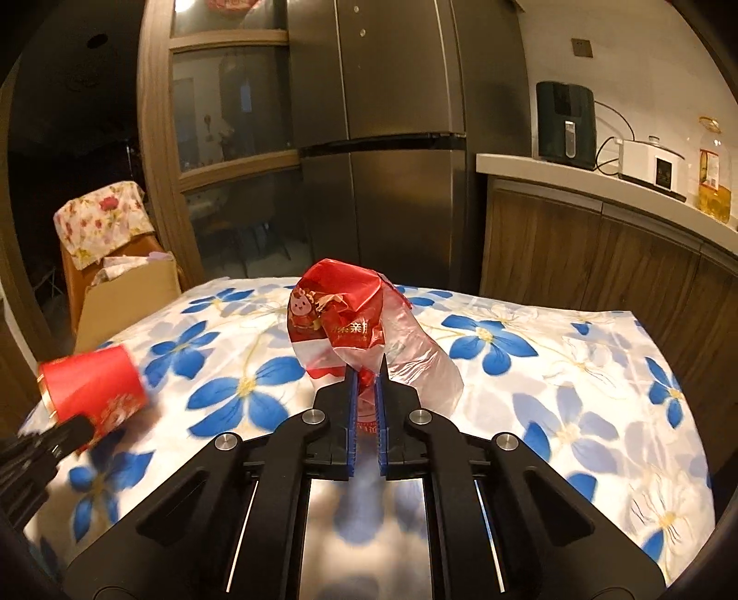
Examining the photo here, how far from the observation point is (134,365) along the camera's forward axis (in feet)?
0.492

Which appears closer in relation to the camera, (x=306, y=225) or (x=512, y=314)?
(x=512, y=314)

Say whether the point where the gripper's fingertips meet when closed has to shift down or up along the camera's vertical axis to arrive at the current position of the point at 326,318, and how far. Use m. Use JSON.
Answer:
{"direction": "up", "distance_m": 0.024}

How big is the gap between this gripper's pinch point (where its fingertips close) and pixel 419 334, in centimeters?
3.2

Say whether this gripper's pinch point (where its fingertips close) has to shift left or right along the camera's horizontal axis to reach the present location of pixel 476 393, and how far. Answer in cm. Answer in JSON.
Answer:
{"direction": "right", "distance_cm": 8.3}

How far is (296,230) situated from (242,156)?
418 mm

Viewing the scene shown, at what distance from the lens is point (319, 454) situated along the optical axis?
0.067 meters

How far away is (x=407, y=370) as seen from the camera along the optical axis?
12.9 cm

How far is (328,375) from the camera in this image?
0.463ft

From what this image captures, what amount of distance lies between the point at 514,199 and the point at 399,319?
2.110 ft

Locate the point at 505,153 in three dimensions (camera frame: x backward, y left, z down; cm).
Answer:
(-74.1, -45.2, -45.0)

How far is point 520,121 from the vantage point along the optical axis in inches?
30.34

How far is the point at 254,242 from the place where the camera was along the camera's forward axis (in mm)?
1126

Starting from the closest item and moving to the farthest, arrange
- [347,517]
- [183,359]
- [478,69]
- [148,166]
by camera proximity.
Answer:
[347,517], [183,359], [478,69], [148,166]

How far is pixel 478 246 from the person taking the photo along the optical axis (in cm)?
74.5

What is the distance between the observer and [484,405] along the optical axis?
7.09 inches

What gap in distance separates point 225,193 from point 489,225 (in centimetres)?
94.3

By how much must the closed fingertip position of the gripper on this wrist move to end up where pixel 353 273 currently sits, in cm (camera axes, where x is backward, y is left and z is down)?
(-1.8, 0.7, -4.7)

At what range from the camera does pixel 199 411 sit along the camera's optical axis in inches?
7.07

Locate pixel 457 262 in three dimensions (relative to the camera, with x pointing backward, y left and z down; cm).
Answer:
(-71.4, -24.5, -8.2)

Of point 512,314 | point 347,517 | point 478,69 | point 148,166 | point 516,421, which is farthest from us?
point 148,166

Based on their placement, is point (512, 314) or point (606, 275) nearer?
point (512, 314)

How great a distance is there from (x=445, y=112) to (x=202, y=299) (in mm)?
615

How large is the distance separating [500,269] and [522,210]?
0.605 feet

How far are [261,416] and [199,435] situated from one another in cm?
5.2

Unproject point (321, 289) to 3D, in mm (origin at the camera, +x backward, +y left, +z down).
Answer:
(-147, 23, -2)

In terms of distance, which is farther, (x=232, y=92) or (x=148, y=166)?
(x=232, y=92)
